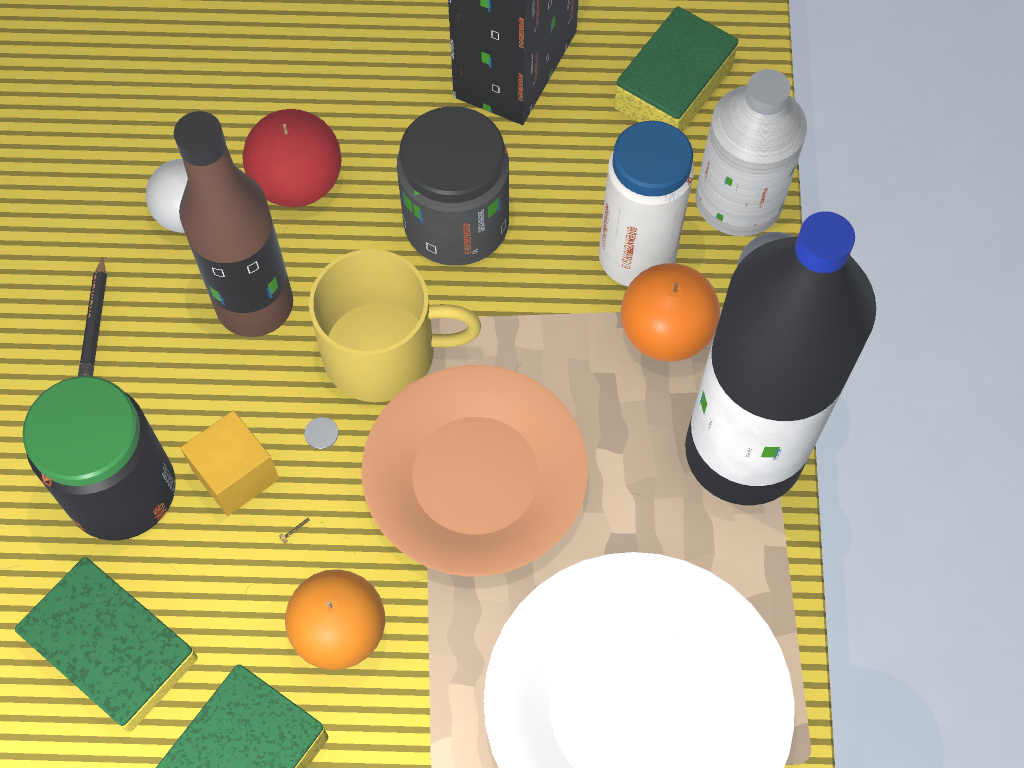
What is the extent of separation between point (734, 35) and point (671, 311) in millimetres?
310

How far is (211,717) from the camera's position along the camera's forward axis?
3.209 ft

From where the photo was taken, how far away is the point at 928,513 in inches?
70.01

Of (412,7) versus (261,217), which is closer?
(261,217)

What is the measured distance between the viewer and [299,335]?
113.6 cm

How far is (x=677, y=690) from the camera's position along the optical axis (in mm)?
1020

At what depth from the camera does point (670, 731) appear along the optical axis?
39.71 inches

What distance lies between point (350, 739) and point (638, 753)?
0.194m

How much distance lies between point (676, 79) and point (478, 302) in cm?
24.1

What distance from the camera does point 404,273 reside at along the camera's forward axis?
42.69 inches

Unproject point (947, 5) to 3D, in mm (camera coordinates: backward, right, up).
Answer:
(-2090, 608, 529)

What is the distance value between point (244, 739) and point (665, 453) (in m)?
0.360

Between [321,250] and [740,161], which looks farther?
[321,250]

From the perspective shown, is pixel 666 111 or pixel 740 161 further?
pixel 666 111

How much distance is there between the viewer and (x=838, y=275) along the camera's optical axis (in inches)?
32.71

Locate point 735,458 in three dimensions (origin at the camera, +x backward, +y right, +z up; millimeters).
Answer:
(-1010, 151, -50)

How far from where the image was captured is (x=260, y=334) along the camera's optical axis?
1134mm

